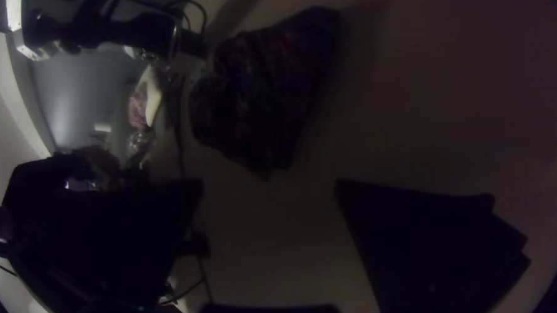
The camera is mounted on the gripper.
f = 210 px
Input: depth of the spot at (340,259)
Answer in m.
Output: 0.180
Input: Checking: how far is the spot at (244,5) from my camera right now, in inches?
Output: 11.0
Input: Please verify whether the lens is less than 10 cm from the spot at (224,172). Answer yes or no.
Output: No.
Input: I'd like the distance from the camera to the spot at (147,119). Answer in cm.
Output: 170.9
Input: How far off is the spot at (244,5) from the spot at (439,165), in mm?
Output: 343
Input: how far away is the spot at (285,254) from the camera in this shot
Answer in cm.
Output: 22.1
